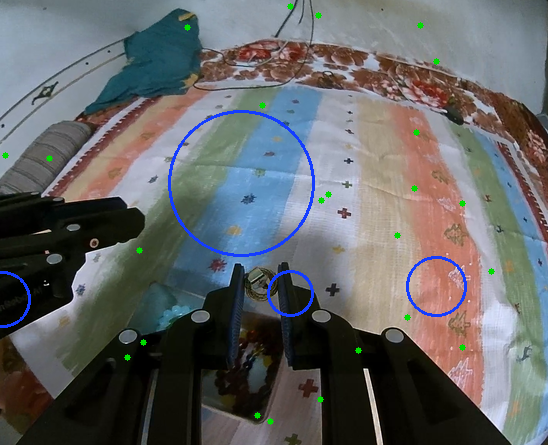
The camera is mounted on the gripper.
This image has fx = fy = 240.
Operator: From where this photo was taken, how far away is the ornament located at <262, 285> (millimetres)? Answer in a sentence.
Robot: The image puts the ornament located at <262, 285> at a depth of 118 millimeters.
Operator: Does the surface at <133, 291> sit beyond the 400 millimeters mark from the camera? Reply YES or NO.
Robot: NO
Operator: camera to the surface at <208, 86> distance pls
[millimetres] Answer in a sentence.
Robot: The distance between the camera and the surface at <208, 86> comes out to 681 millimeters.
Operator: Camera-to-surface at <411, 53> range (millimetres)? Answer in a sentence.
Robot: The image puts the surface at <411, 53> at a depth of 645 millimeters.
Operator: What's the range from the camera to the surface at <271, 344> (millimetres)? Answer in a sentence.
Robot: The distance between the lens and the surface at <271, 344> is 224 millimeters.
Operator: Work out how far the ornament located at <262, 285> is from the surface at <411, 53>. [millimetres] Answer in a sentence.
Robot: Taking depth into account, the ornament located at <262, 285> and the surface at <411, 53> are 1041 millimeters apart.
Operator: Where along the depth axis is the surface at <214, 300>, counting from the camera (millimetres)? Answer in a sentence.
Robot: Looking through the camera, the surface at <214, 300> is about 90 millimeters away.
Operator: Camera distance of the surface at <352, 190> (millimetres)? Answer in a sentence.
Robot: In this image, the depth of the surface at <352, 190> is roughly 355 millimeters.
